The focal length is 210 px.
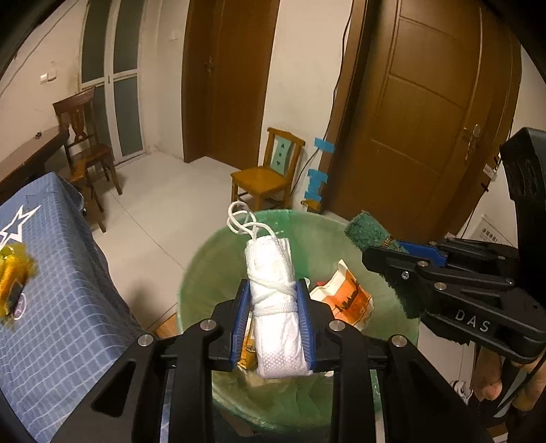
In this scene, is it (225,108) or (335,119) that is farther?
(225,108)

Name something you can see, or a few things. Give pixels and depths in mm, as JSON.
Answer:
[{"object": "orange-and-white wrapper", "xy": [344, 300], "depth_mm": 261}, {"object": "rolled white mask", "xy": [273, 296], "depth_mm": 101}, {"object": "bin", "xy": [191, 273], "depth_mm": 178}]

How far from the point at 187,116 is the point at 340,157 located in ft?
4.337

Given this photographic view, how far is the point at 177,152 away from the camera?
1820mm

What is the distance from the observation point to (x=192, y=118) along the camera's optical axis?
1.563 meters

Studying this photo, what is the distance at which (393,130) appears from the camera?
3.060ft

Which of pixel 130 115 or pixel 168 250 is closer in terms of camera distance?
pixel 168 250

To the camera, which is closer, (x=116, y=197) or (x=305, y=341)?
(x=305, y=341)

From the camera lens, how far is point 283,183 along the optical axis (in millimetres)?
1158

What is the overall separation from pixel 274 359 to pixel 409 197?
52.20 inches

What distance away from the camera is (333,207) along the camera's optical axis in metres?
1.437

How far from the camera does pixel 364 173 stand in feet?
3.865

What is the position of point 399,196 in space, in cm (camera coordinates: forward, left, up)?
(111.6, -78.1, 22.1)

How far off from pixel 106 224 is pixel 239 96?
4.374ft

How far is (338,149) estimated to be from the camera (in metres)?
1.071

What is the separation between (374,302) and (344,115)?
3.243 feet

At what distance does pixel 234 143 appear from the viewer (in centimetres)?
163.0

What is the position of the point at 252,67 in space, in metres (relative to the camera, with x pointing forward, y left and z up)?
(1.134, 0.148, 1.160)
